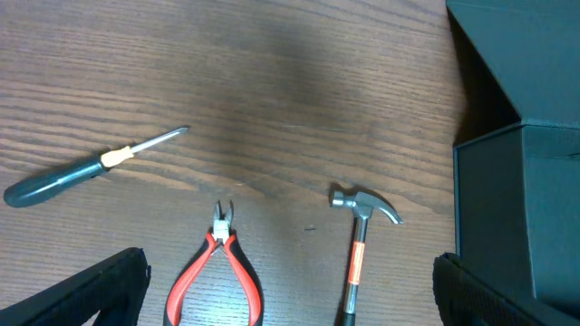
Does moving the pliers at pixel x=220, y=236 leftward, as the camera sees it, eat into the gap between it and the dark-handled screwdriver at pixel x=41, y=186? yes
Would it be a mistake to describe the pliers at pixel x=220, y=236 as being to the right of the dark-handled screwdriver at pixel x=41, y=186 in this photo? no
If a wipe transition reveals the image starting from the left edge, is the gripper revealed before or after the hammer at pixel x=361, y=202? before
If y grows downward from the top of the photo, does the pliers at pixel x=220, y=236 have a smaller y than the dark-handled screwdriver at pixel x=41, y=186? no
